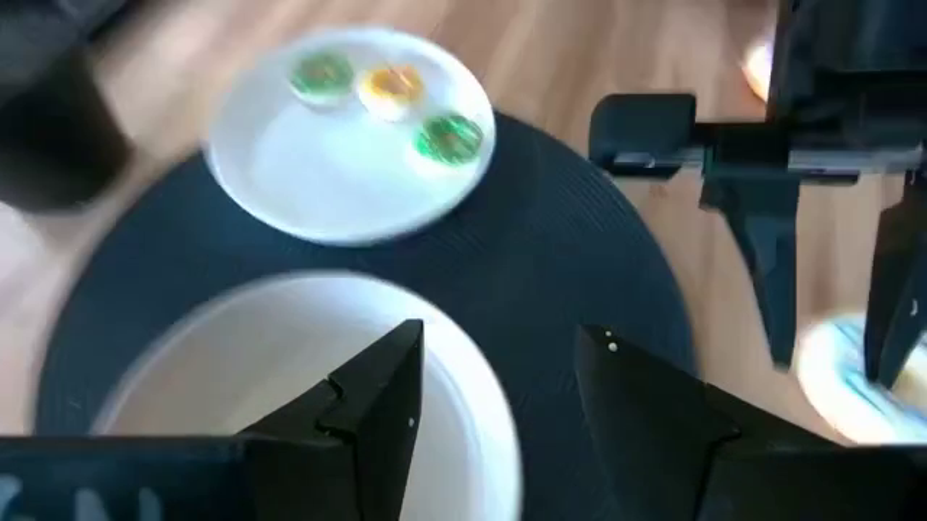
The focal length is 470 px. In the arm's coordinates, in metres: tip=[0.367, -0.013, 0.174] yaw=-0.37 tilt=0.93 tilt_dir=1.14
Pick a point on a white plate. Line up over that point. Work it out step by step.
White plate: at (313, 167)
Where the gripper would land: (463, 468)
Gap right in the image ~ -0.108 m
Gap up in the image ~ 0.196 m
Image right, in the arm's axes = (cos(yaw), sin(yaw)) = (cos(-0.37), sin(-0.37)) = (0.932, -0.362)
Image up, in the arm's axes = (-sin(yaw), cos(yaw)) = (0.362, 0.932)
Move = gap right * image right + gap up * image up = -0.108 * (0.932, -0.362) + 0.196 * (0.362, 0.932) = (-0.030, 0.222) m
Goal = tip + move = (0.367, -0.013) + (-0.030, 0.222) = (0.337, 0.209) m
Length of the move = sqrt((-0.030)**2 + 0.222**2) = 0.224 m
Already lined up (within 0.02 m)? 0.224 >= 0.02, so no
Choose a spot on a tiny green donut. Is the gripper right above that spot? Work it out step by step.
Tiny green donut: at (449, 139)
Where the gripper would land: (463, 468)
Gap right in the image ~ -0.012 m
Gap up in the image ~ 0.212 m
Image right, in the arm's axes = (cos(yaw), sin(yaw)) = (cos(-0.37), sin(-0.37)) = (0.932, -0.362)
Image up, in the arm's axes = (-sin(yaw), cos(yaw)) = (0.362, 0.932)
Move = gap right * image right + gap up * image up = -0.012 * (0.932, -0.362) + 0.212 * (0.362, 0.932) = (0.066, 0.202) m
Goal = tip + move = (0.367, -0.013) + (0.066, 0.202) = (0.433, 0.189) m
Length of the move = sqrt(0.066**2 + 0.202**2) = 0.213 m
Lined up (within 0.02 m)? 0.213 >= 0.02, so no
